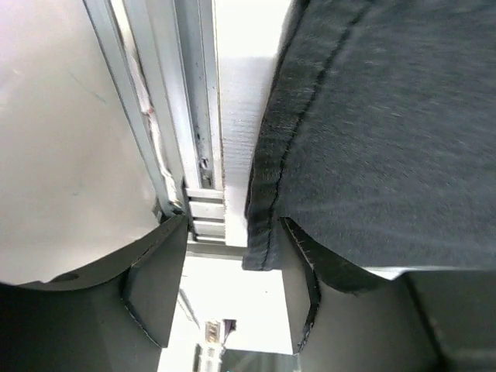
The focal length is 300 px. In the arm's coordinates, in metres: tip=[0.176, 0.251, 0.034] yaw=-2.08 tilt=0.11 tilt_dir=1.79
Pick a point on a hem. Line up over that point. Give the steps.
Hem: at (268, 209)
Spot straight below the gripper: (239, 181)
Error right in the picture ~ 0.016 m
Error up in the picture ~ 0.002 m
Picture right, in the arm's axes = (cos(yaw), sin(yaw)) = (cos(-2.08), sin(-2.08)) = (-0.487, -0.873)
Picture up, in the arm's axes = (-sin(yaw), cos(yaw)) = (0.873, -0.487)
Move = error right * picture right + error up * picture up = 0.016 * (-0.487, -0.873) + 0.002 * (0.873, -0.487) = (-0.006, -0.015) m
Target = tip + move = (0.176, 0.251) + (-0.006, -0.015) = (0.170, 0.236) m
Length of the move = sqrt((-0.006)**2 + (-0.015)**2) = 0.016 m
Already lined up (within 0.02 m)? 0.016 < 0.02, so yes
